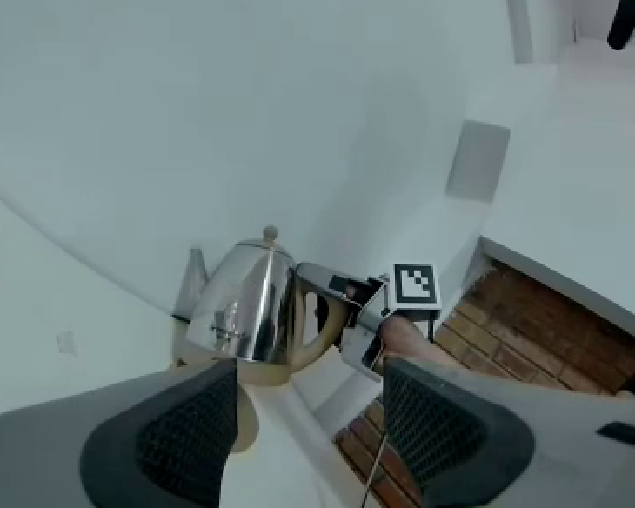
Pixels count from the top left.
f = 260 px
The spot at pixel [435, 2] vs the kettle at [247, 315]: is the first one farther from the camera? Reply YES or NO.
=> YES.
